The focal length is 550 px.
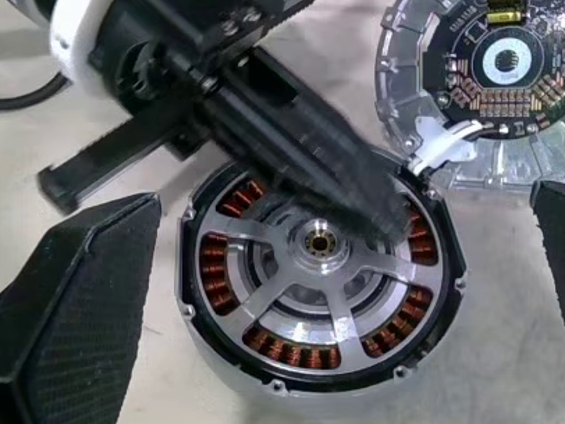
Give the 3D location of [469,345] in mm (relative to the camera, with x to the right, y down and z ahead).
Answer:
(61, 44, 182)

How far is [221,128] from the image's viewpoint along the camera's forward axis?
159 millimetres

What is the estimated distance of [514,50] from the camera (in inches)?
6.33

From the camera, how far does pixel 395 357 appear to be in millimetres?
160

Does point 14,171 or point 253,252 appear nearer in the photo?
point 253,252

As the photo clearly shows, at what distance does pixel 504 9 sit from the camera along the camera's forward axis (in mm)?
159

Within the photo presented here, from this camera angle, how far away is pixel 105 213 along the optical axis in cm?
8.6

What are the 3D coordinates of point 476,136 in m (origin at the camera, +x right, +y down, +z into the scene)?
(0.062, -0.024, 0.172)

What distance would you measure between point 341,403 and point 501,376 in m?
0.054

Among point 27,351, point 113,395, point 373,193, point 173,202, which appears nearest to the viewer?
point 27,351

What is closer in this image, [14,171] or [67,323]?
[67,323]

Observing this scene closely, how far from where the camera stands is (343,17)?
0.897 feet

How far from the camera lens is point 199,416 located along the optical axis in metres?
0.173

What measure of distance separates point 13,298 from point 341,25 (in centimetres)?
23.6

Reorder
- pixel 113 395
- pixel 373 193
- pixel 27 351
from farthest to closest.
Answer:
pixel 373 193, pixel 113 395, pixel 27 351

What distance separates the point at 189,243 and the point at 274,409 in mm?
57

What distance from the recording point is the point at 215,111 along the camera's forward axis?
0.508 feet

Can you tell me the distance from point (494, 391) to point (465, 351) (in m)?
0.015

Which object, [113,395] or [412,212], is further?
[412,212]

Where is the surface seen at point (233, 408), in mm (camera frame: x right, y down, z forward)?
(-15, 60, 173)

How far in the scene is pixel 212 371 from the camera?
0.588 ft

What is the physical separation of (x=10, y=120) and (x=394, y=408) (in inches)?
7.89
